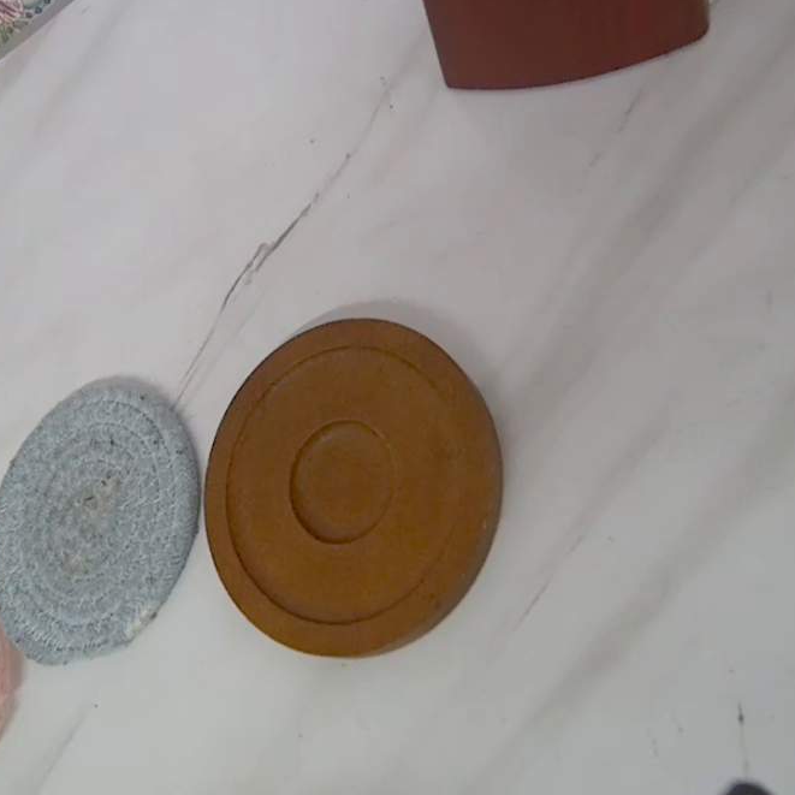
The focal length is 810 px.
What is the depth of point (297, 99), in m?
0.35
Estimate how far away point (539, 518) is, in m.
0.25
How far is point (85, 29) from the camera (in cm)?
44.4
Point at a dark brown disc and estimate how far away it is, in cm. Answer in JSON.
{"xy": [351, 478], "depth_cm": 27.8}
